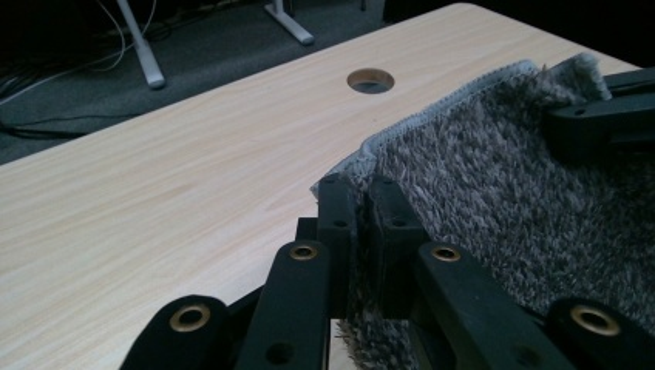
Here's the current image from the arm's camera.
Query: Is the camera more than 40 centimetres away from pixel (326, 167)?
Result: no
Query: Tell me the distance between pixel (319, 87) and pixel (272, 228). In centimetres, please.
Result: It's about 17.8 centimetres.
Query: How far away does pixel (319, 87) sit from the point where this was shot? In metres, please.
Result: 0.349 metres from the camera.
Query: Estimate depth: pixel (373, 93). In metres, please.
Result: Maybe 0.348 metres.
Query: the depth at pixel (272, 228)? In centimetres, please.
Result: Approximately 23.5 centimetres.
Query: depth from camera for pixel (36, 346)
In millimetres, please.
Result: 187 millimetres from the camera.
